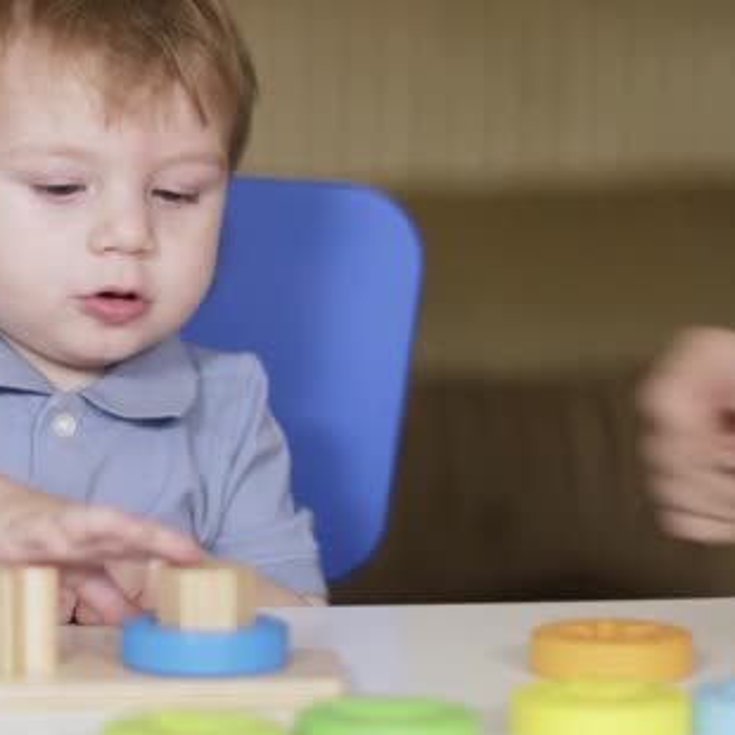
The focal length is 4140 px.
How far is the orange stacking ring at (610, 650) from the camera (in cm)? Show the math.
Edges: (528, 647), (694, 652)
Actual span ≈ 5.9 cm
Apparent span = √((694 − 528)² + (652 − 647)²) = 166 px
Depth = focal length × actual span / apparent span = 4140 × 5.9 / 166 = 147.1 cm
